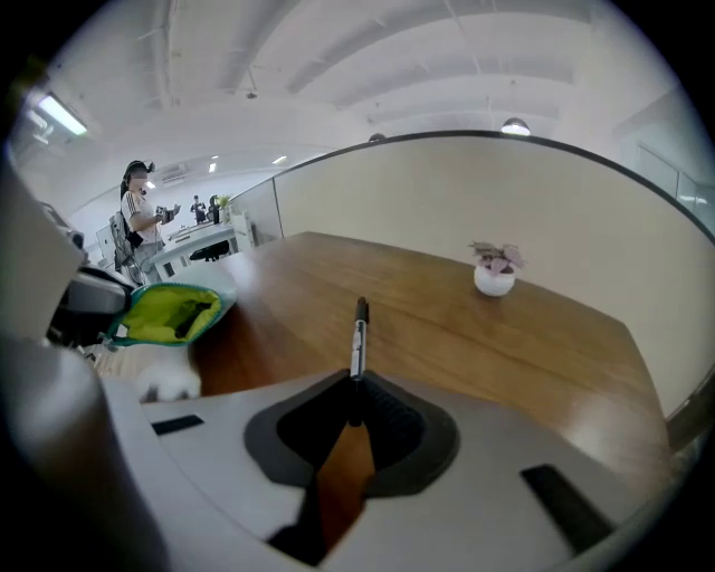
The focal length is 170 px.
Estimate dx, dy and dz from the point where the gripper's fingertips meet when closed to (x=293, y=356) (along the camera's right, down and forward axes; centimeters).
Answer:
(-5.9, 1.8, 4.8)

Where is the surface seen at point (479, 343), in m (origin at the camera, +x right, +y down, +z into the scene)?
(0.129, 0.062, 0.153)

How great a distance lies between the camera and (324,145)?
3585 mm

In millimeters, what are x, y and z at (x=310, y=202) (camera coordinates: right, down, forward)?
(-190, -318, 590)

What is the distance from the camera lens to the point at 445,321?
188 millimetres

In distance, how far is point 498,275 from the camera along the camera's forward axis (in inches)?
7.59

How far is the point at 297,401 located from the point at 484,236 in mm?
377

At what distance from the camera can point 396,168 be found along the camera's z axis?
0.34 metres

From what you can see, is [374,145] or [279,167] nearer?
[374,145]

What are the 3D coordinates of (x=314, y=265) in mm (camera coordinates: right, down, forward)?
(-96, -44, 349)

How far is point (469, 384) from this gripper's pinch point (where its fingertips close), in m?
0.11

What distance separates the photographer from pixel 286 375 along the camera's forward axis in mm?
136

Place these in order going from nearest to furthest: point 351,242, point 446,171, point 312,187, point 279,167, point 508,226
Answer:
point 508,226 → point 446,171 → point 351,242 → point 312,187 → point 279,167

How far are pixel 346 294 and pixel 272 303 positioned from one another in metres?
0.11

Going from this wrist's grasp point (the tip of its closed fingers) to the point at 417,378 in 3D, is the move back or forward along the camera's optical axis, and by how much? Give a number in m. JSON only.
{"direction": "forward", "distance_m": 0.024}

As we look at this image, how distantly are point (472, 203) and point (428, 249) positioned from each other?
0.14 metres

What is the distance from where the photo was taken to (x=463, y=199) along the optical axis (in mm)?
277

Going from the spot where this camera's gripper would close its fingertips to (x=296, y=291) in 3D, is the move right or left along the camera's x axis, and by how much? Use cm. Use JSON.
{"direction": "left", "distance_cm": 9.5}

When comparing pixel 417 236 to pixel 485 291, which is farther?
pixel 417 236

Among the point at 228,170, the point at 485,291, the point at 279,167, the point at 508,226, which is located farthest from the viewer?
the point at 279,167

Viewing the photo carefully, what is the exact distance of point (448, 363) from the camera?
139mm

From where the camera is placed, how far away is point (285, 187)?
660 mm

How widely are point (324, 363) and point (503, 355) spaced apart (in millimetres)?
182

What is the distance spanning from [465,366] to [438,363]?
0.03 meters

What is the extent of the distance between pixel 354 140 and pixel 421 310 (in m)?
5.49

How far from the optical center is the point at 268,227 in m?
0.95

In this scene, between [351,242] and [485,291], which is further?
[351,242]
